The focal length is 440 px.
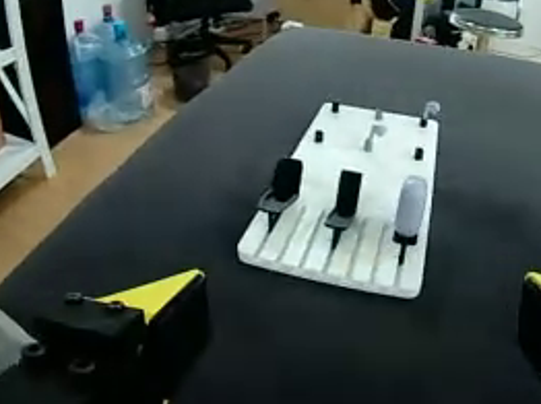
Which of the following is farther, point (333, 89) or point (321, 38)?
point (321, 38)

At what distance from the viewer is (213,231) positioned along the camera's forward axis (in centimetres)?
41.1

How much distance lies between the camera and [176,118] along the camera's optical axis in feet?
1.90

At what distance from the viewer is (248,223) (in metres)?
0.42

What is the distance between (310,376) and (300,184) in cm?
18.9

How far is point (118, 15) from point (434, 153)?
2468 millimetres

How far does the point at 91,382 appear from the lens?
0.07m

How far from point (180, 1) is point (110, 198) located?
223.5 centimetres

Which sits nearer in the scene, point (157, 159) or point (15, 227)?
point (157, 159)

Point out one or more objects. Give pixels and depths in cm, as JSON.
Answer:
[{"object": "board", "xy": [352, 215], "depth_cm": 39.5}]

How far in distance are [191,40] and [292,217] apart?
2.21 meters

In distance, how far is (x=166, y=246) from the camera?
0.40m

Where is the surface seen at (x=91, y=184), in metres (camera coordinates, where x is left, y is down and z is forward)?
(0.749, -0.044, 1.715)

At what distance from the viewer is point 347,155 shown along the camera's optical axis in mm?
488

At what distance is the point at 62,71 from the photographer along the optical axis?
181.7 centimetres

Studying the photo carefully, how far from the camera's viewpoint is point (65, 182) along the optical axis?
1723mm

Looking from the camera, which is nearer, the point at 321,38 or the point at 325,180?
the point at 325,180

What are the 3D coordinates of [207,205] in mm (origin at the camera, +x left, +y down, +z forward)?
(64, 4, 439)
